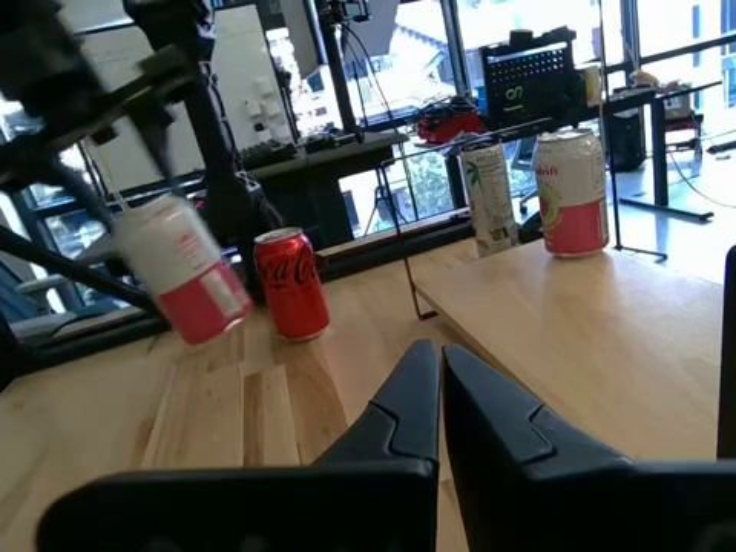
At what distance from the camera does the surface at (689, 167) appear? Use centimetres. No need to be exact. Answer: 366 cm
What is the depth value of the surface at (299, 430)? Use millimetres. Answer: 424 mm
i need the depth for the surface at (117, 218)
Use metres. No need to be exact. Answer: 0.40 m
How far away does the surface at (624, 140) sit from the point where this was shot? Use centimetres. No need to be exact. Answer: 339 cm
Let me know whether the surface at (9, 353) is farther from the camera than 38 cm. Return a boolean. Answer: true
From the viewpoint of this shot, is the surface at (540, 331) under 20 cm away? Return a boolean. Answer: false
